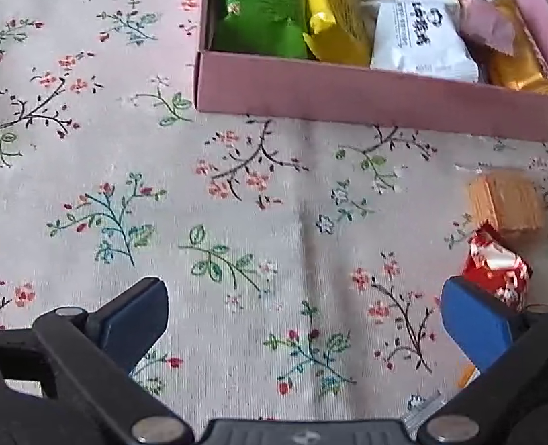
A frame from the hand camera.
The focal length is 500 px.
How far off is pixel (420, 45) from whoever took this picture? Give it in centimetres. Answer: Approximately 25.2 cm.
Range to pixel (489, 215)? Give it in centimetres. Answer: Approximately 24.5 cm.
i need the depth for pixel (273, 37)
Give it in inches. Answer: Approximately 9.5 in.
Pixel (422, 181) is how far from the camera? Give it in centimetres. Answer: Approximately 26.5 cm.
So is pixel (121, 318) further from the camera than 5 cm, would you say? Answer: Yes.
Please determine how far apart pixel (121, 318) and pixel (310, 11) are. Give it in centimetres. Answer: Approximately 20.0 cm.
